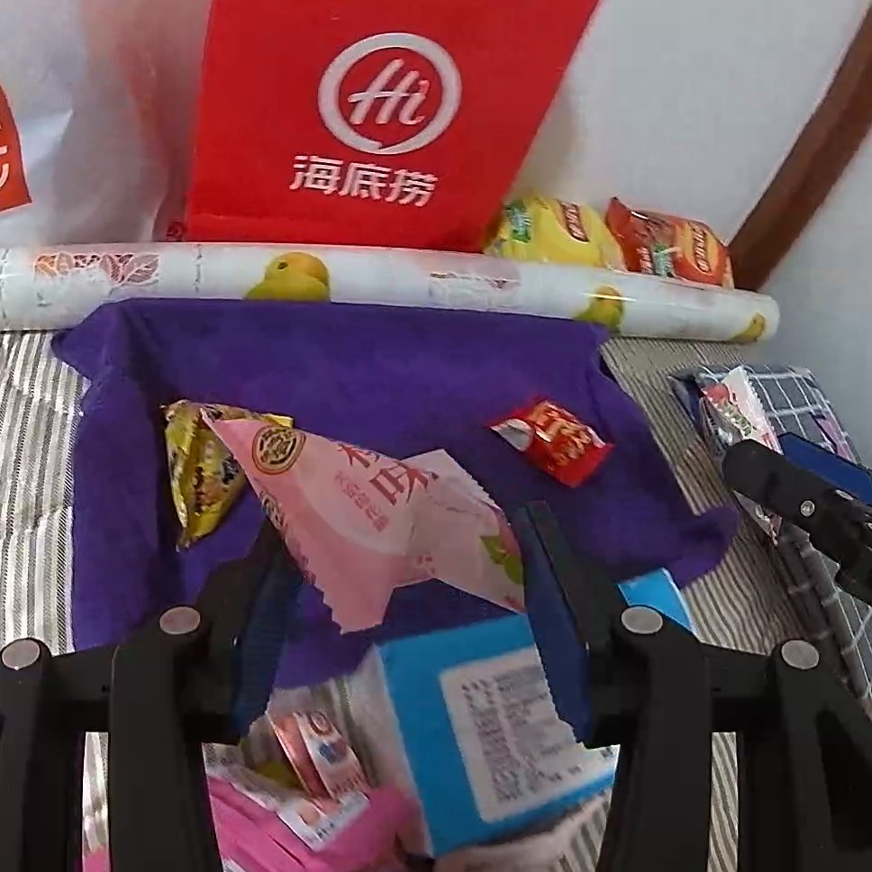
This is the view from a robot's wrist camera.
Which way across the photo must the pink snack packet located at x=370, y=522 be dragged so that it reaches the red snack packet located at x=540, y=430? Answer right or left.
right
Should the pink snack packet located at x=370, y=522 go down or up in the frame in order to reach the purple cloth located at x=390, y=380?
up
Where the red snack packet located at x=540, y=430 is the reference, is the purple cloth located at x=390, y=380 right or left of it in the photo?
left
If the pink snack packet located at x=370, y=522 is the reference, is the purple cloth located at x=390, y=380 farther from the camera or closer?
farther
